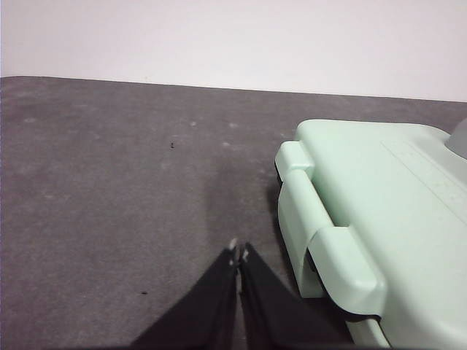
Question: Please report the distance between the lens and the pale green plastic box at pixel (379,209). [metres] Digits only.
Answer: 0.22

